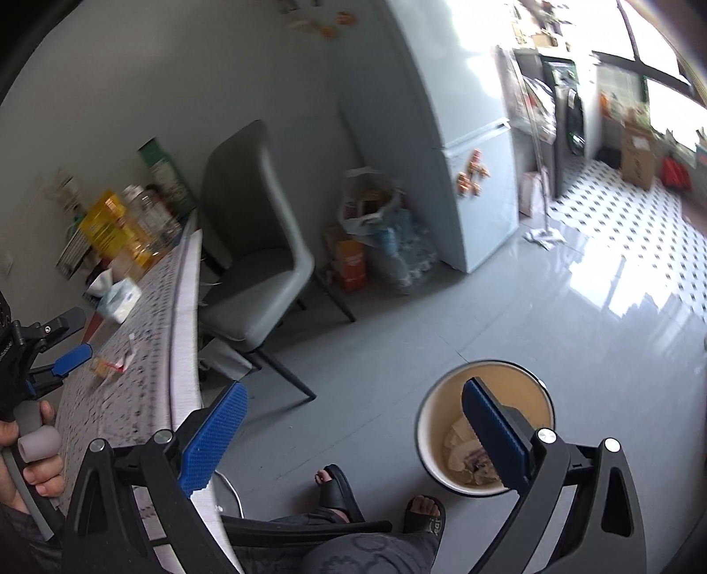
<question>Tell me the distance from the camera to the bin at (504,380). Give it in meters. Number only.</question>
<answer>0.432</answer>
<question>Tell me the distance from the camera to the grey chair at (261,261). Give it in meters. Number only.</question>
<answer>0.966</answer>
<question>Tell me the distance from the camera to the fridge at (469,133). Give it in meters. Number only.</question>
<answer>0.738</answer>
